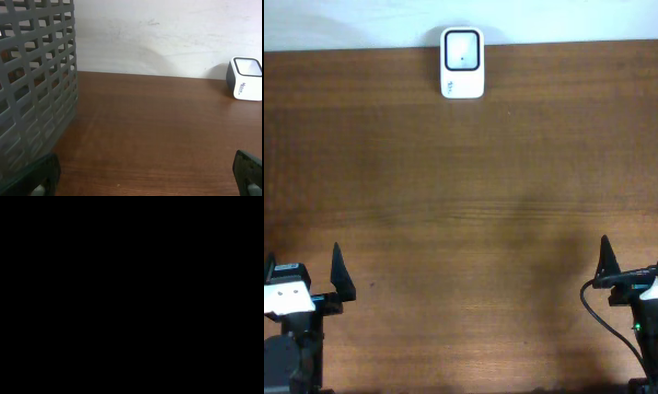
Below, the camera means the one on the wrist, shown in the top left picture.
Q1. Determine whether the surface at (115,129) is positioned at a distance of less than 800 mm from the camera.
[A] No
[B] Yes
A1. B

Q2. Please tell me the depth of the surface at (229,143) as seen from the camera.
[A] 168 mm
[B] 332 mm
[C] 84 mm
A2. B

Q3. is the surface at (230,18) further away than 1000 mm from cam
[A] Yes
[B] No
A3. B

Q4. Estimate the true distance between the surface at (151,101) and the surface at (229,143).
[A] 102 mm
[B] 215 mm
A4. B

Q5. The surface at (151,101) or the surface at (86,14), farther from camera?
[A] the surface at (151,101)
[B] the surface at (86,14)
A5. B

